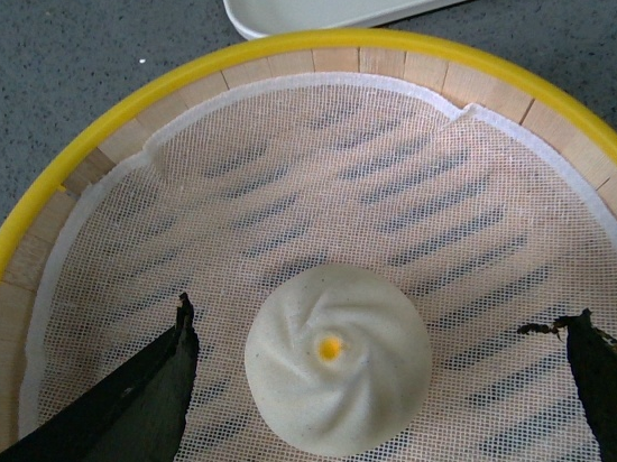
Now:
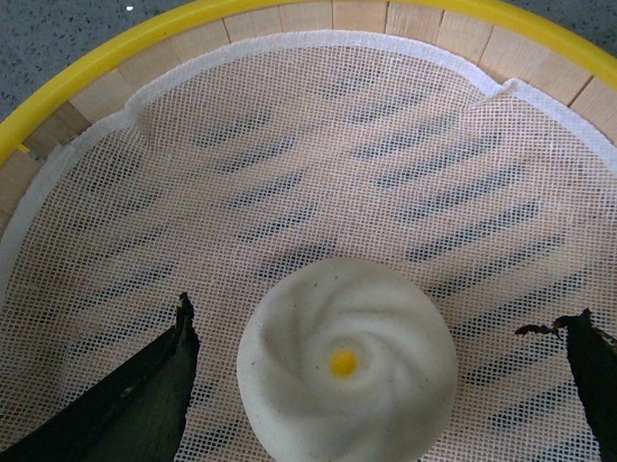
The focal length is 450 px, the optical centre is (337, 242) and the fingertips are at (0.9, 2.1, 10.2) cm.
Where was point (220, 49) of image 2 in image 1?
[220, 95]
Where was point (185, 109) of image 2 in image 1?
[193, 146]
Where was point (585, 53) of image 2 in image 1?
[524, 80]
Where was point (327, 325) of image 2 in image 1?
[315, 319]
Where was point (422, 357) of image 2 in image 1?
[396, 341]
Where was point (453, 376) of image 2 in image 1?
[427, 358]
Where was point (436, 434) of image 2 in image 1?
[415, 409]
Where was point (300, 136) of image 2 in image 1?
[292, 163]
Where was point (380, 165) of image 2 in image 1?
[363, 184]
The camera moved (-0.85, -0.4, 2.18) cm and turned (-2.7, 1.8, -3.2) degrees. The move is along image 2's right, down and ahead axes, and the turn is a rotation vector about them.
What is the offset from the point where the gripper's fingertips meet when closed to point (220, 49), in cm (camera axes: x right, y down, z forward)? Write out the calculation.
Same point in image 1: (220, 95)
Lens distortion: small
Corrected for the turn = (220, 95) rotated by (2.7, -1.8, 3.2) degrees = (212, 63)
Disparity in y = 63 - 49 = 14 px
Pixels from centre = 63 - 242 = -179 px
Depth = (focal length · move down - pixels from centre · move ahead) / disparity = (450 · (-0.4) - (-179) · 2.18) / 14 = (-180 - (-390.22)) / 14 = 210.22 / 14 = 15.0 cm
Right of the camera = (x - centre x) · depth / focal length = (220 - 337) · 15.0 / 450 = -3.9 cm
Down from the camera = (y - centre y) · depth / focal length = (49 - 242) · 15.0 / 450 = -6.4 cm
From the fingertips = (right, down, depth) - fingertips = (-3.9, -6.4, 15.0) - (0.9, 2.1, 10.2) = (-4.8, -8.5, 4.8) cm
Would closing now pinch that exact spot? no
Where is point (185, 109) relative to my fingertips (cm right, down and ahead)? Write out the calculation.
Same point in image 1: (193, 146)
Lens distortion: small
Corrected for the turn = (193, 146) rotated by (2.7, -1.8, 3.2) degrees = (182, 114)
Disparity in y = 114 - 109 = 5 px, too small to triangulate
Estimated depth ≈ 14.7 cm
Right of the camera = (x - centre x) · depth / focal length = (185 - 337) · 14.7 / 450 = -5.0 cm
Down from the camera = (y - centre y) · depth / focal length = (109 - 242) · 14.7 / 450 = -4.3 cm
From the fingertips = (right, down, depth) - fingertips = (-5.0, -4.3, 14.7) - (0.9, 2.1, 10.2) = (-5.9, -6.4, 4.5) cm
Would closing now pinch that exact spot? no
